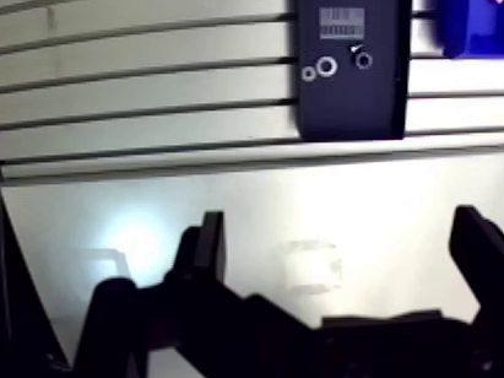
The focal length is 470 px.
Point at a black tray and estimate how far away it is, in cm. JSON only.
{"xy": [353, 112], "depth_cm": 55.2}
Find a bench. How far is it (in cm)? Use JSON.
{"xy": [133, 77], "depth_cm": 53.3}
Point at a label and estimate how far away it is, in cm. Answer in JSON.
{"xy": [343, 20], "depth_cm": 50.3}
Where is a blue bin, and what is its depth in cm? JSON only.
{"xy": [499, 38], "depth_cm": 50.9}
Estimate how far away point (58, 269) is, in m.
0.634
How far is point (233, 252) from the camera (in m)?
0.639
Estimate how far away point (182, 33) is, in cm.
51.3
